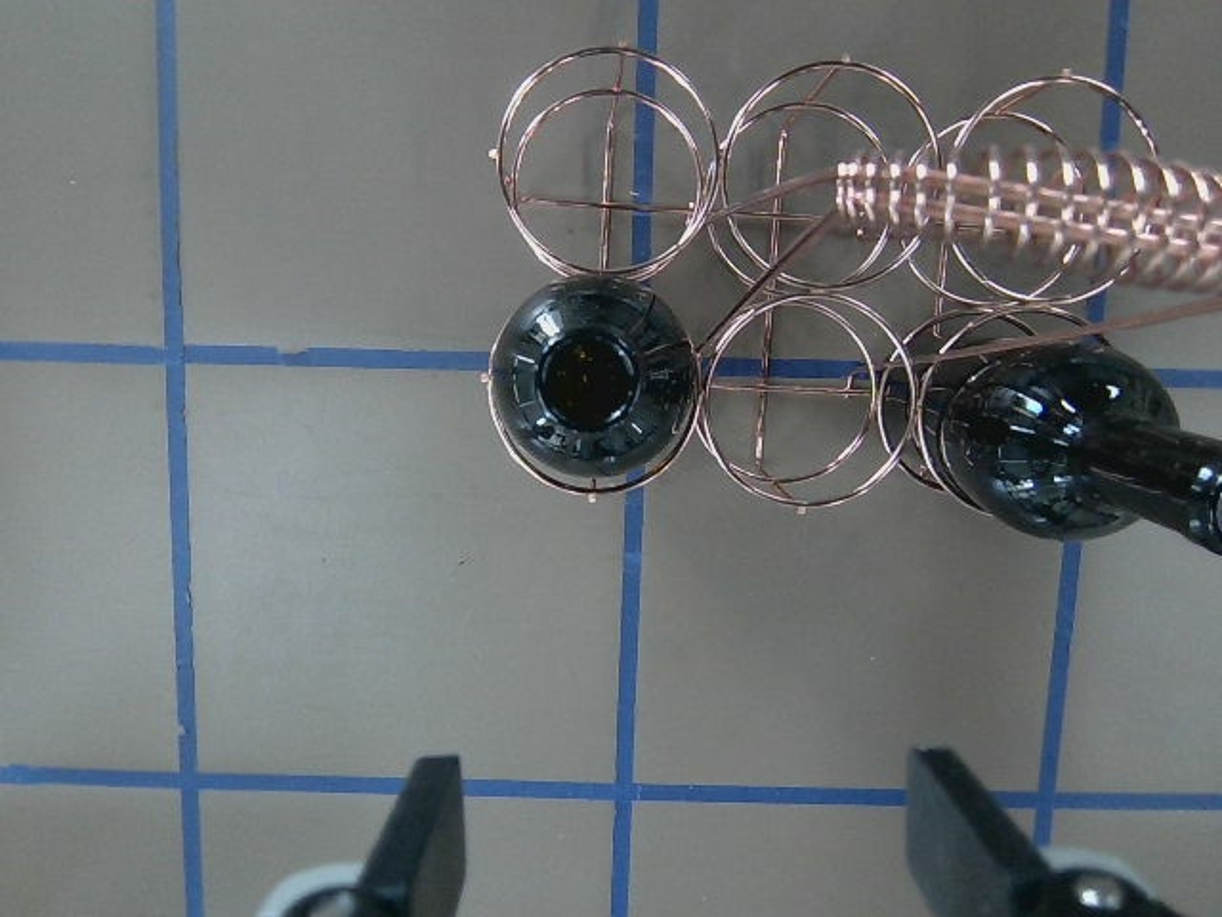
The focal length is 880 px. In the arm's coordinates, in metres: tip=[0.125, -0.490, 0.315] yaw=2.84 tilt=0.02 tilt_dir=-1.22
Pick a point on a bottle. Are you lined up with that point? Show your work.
Bottle: at (1058, 438)
Spot straight below the gripper: (645, 519)
Error right in the picture ~ 0.133 m
Error up in the picture ~ 0.053 m
Picture right, in the arm's axes = (cos(yaw), sin(yaw)) = (cos(2.84), sin(2.84)) = (-0.955, 0.297)
Picture up, in the arm's axes = (-sin(yaw), cos(yaw)) = (-0.297, -0.955)
Move = error right * picture right + error up * picture up = 0.133 * (-0.955, 0.297) + 0.053 * (-0.297, -0.955) = (-0.143, -0.011) m
Goal = tip + move = (0.125, -0.490) + (-0.143, -0.011) = (-0.018, -0.501) m
Length of the move = sqrt((-0.143)**2 + (-0.011)**2) = 0.143 m
Lined up (within 0.02 m)? 0.143 >= 0.02, so no
